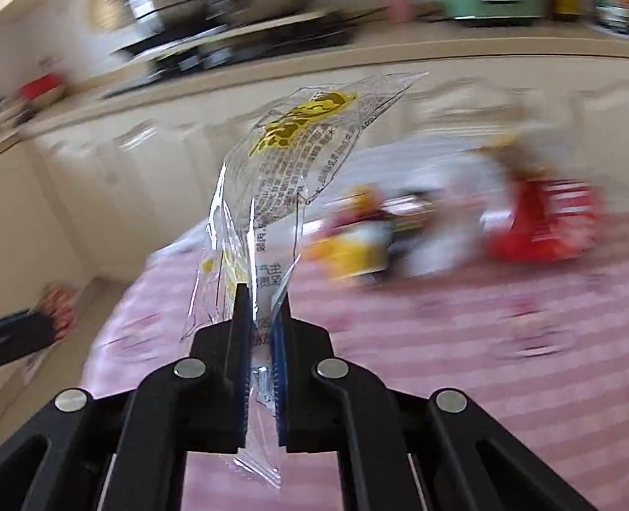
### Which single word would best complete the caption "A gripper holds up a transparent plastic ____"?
Wrapper

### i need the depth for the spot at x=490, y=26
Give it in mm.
roughly 694 millimetres

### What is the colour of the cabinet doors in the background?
The cabinet doors are cream.

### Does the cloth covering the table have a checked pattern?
Yes, the tablecloth has a checked pattern.

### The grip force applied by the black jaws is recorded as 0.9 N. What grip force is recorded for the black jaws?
0.9 N

